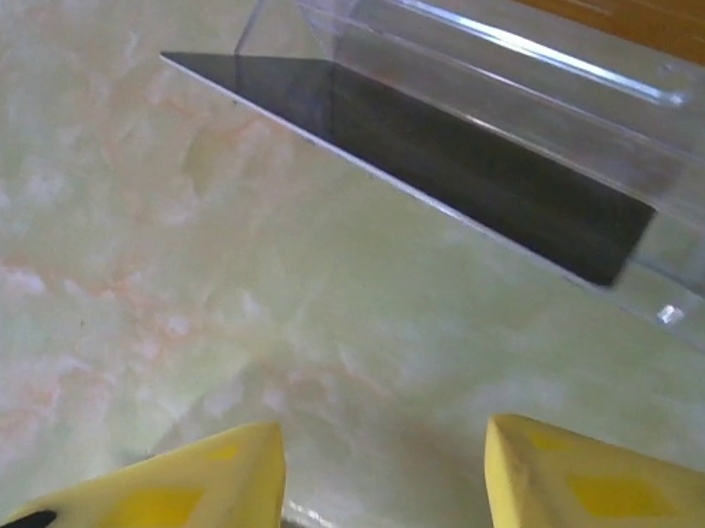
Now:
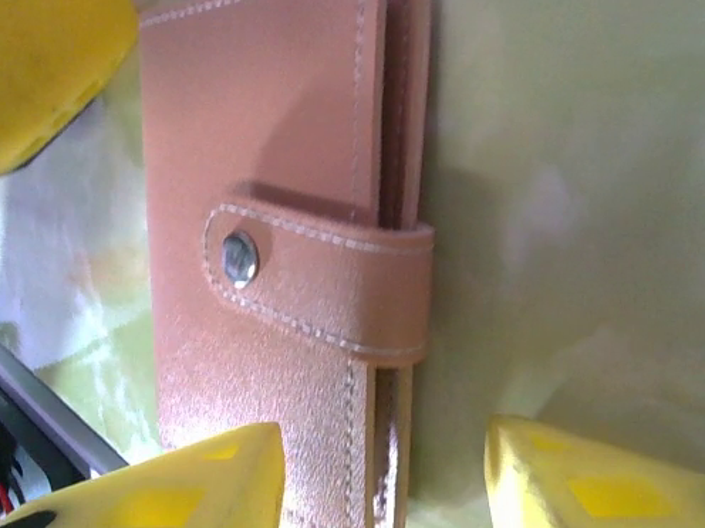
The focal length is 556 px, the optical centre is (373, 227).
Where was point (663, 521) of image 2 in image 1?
on the gripper
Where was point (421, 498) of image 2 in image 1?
out of view
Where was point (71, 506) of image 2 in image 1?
on the gripper
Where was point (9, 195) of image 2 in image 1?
out of view
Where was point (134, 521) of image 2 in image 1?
on the gripper
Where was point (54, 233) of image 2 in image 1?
out of view
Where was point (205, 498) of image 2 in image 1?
on the gripper
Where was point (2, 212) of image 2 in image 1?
out of view
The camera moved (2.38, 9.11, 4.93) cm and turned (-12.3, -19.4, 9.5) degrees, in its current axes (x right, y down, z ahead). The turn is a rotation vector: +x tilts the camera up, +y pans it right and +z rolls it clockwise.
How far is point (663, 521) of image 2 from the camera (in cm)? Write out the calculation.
Match in image 1: it moves with the camera, so can't triangulate
Estimated depth ≈ 6.0 cm
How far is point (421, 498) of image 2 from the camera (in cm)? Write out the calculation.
Match in image 1: out of view, so can't triangulate
Estimated depth ≈ 10.8 cm
